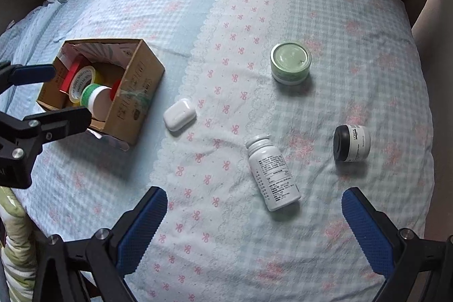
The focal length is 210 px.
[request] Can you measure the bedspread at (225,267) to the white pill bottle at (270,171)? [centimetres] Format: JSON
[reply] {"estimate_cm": 16.3}
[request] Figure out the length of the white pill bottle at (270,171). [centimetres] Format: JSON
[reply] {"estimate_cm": 10.3}
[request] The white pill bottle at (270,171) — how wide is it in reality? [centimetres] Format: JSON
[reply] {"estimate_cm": 4.6}
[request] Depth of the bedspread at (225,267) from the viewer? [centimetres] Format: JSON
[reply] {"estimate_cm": 25.8}
